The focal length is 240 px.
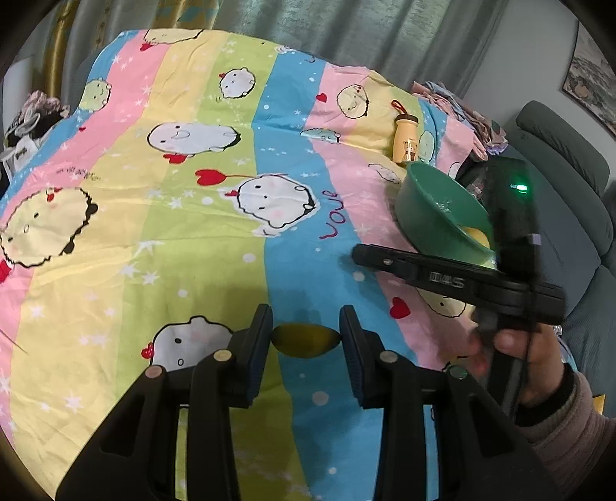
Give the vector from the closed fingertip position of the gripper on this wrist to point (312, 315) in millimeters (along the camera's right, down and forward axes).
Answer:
(3, 18, 60)

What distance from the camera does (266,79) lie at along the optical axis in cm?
40.5

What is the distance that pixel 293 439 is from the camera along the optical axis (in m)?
0.116

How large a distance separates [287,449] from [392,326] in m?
0.145

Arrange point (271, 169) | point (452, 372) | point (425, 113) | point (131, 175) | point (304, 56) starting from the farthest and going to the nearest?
point (425, 113) → point (304, 56) → point (271, 169) → point (131, 175) → point (452, 372)

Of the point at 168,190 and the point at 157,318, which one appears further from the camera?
the point at 168,190

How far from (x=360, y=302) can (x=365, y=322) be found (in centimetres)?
2.2

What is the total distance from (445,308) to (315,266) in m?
0.169

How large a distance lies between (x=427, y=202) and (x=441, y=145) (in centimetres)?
55.7

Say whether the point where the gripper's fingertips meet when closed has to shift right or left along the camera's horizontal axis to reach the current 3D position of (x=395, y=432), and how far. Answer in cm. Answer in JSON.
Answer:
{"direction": "right", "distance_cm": 2.3}

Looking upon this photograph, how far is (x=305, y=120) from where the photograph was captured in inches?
19.19

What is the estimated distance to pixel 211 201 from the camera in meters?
0.242

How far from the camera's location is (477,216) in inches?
14.19

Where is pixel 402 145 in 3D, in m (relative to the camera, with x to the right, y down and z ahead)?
(0.236, -0.271, 0.523)

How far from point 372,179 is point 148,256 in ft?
1.243

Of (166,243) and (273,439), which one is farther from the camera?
(166,243)

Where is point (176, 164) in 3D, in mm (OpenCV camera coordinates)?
(-179, -118, 267)

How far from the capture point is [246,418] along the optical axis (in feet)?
0.387

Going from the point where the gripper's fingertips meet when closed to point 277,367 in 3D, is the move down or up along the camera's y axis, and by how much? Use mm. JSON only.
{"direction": "down", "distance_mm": 47}

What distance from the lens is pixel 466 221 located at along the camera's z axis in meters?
0.381

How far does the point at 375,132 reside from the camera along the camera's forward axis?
0.547 meters

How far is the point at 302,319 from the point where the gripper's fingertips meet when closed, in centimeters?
5.8

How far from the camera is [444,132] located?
2.006ft

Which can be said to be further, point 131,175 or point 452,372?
point 131,175

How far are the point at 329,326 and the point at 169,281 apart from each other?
137mm

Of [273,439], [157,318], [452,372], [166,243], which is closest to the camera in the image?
[452,372]

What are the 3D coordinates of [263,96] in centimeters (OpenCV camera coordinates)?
(-9.9, -34.0, 43.0)
